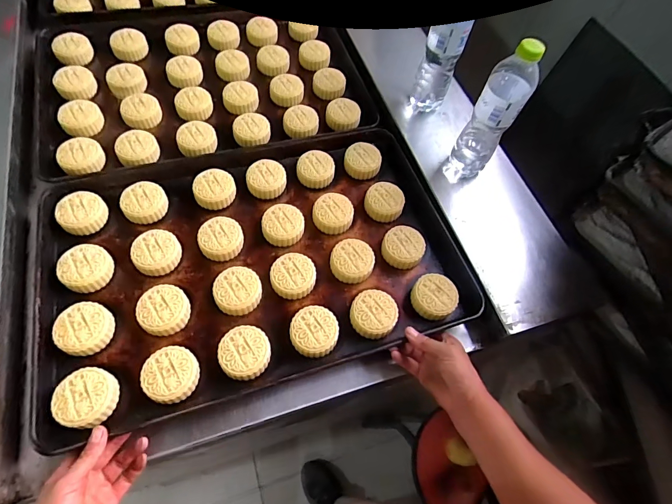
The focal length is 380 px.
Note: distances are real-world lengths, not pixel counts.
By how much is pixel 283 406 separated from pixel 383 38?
110.2 cm

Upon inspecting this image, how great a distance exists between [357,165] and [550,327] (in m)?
0.557

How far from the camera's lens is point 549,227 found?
2.031 ft

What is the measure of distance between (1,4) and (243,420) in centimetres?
94.9

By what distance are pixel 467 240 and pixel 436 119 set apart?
0.521 meters

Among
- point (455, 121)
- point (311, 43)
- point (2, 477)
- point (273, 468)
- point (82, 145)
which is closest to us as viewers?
point (2, 477)

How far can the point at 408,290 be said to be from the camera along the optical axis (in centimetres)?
57.8

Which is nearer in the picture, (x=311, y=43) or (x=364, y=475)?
(x=311, y=43)

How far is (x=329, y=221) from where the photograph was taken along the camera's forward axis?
0.608 m

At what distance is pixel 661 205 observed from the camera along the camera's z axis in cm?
59.5

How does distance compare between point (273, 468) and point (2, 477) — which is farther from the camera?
point (273, 468)

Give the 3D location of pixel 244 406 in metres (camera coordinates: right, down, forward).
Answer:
(-0.124, 0.209, 0.517)

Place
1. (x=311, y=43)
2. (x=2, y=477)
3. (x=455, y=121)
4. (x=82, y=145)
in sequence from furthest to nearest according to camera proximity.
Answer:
(x=311, y=43), (x=455, y=121), (x=82, y=145), (x=2, y=477)

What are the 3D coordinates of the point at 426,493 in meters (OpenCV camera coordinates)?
(0.199, 0.527, 0.833)

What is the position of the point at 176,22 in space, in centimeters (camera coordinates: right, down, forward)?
(-34.0, -48.8, 81.0)

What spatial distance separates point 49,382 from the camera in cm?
47.4

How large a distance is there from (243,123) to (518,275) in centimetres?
63.7

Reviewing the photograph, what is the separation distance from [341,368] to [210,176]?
0.371m

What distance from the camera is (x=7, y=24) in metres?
0.749

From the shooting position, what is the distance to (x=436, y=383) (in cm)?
50.3

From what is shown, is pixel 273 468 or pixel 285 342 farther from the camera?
pixel 273 468

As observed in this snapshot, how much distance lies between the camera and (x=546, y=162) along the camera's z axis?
1.247 metres

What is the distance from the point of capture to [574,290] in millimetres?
735
